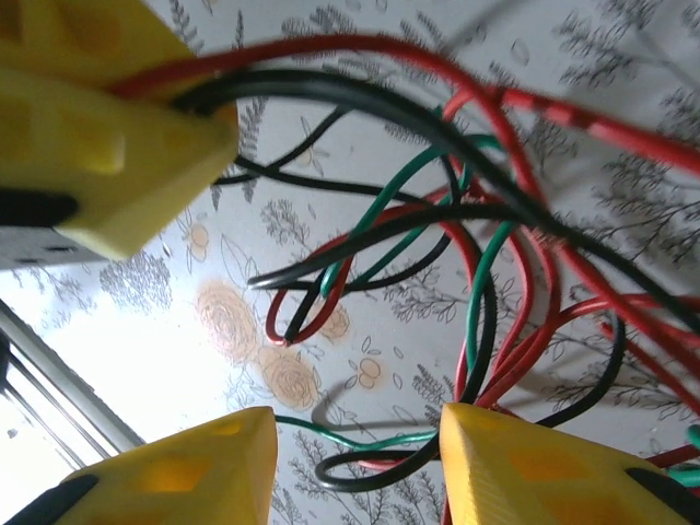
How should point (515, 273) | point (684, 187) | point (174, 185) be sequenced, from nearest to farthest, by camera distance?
point (174, 185) → point (684, 187) → point (515, 273)

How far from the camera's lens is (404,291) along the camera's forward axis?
0.514ft

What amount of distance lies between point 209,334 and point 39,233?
0.146 m

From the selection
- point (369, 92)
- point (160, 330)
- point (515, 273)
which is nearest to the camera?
point (369, 92)

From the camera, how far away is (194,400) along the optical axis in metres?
0.224

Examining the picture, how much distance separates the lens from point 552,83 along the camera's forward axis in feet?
0.397

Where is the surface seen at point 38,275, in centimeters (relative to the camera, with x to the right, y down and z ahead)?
(-19.7, 0.8, 26.5)

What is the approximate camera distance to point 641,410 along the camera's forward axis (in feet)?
0.428

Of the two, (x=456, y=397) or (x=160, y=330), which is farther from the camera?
(x=160, y=330)

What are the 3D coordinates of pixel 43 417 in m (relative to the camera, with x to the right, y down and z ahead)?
(-0.225, 0.113, 0.306)

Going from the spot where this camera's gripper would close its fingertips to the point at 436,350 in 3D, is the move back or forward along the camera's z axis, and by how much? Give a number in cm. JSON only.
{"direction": "forward", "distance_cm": 6.3}

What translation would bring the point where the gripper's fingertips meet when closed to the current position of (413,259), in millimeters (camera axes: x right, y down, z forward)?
(20, -36, 59)

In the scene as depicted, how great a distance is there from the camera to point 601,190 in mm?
122

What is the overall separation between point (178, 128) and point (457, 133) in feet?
0.170

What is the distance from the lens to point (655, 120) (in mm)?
113

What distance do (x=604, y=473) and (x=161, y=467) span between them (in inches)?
2.73

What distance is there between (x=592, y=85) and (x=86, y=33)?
4.78 inches

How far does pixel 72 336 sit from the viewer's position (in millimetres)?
263

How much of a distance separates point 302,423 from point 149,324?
0.329 feet

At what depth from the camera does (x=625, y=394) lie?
13.1 cm

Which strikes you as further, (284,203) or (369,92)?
(284,203)

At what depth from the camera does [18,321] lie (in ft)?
0.952

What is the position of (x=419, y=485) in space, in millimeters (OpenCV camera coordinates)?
(27, 91, 173)

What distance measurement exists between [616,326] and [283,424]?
0.474 ft

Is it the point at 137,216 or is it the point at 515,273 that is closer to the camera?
the point at 137,216

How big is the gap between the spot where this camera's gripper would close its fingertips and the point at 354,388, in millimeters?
85

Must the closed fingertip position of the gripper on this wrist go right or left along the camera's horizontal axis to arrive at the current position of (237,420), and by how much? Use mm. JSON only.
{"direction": "left", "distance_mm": 23}
